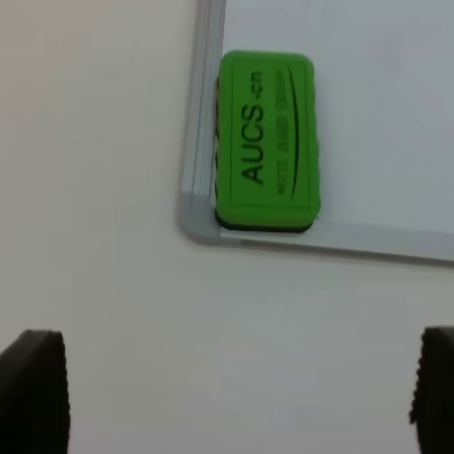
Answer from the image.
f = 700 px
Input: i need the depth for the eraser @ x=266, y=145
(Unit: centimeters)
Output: 40.3
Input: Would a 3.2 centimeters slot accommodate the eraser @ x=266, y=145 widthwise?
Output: No
